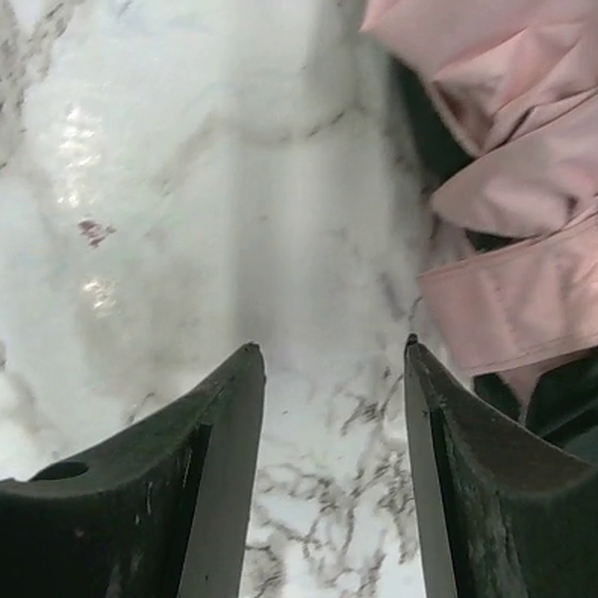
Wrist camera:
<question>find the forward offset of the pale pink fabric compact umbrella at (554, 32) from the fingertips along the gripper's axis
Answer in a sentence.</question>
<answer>I'd say 17mm.</answer>
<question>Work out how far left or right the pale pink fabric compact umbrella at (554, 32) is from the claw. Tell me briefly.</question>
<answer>For the pale pink fabric compact umbrella at (554, 32): 40mm right.</answer>
